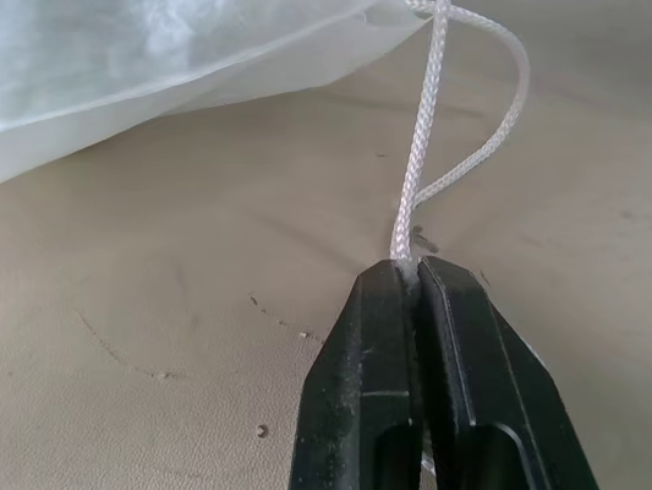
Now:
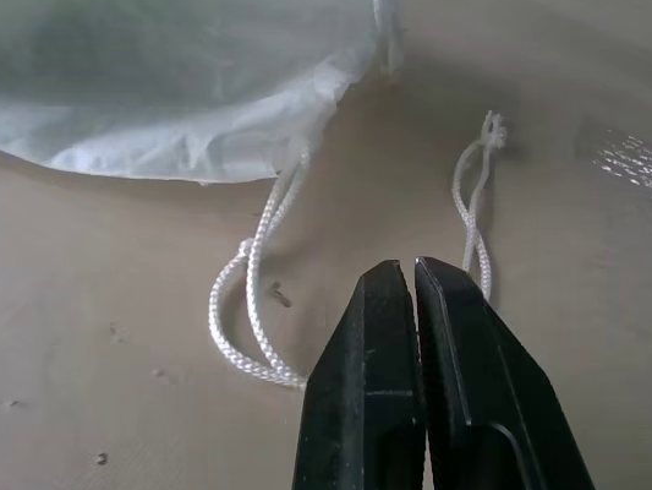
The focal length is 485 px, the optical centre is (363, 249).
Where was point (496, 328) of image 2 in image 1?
on the gripper
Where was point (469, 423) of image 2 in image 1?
on the gripper
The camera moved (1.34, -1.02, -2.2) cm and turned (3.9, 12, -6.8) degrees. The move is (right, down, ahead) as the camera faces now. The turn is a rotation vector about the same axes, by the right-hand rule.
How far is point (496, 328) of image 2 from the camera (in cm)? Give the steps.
Match in image 1: it moves with the camera, so can't triangulate
Estimated depth ≈ 7.1 cm
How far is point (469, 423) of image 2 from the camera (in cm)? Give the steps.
Match in image 1: it moves with the camera, so can't triangulate
Estimated depth ≈ 5.8 cm
